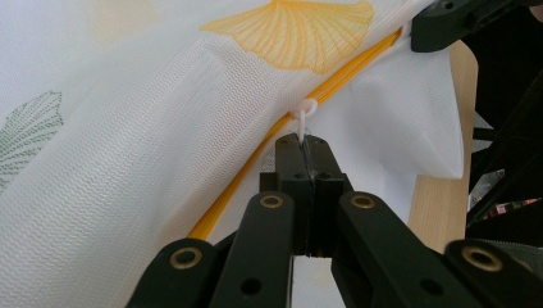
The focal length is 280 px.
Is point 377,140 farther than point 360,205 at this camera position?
Yes

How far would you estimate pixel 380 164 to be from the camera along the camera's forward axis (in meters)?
0.182

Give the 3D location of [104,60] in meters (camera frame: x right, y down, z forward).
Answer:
(-0.076, -0.043, 0.127)

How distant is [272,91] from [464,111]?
0.261 m

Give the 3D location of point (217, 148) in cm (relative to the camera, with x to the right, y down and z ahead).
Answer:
(-1.9, -0.2, 10.2)

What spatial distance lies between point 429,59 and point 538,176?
1.270 m

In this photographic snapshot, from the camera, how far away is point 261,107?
110 mm

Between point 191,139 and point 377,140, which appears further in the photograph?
point 377,140

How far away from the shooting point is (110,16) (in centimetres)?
13.6

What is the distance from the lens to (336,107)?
0.163 m

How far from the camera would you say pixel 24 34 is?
11.8 centimetres

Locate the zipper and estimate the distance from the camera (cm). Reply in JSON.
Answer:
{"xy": [245, 170], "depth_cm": 12.0}

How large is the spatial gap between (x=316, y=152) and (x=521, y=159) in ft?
4.622

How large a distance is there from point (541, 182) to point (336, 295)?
1.368 metres

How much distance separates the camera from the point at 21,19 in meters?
0.119

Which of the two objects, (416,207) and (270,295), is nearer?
(270,295)

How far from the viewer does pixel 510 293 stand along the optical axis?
47mm

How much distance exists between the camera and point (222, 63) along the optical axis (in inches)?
4.05
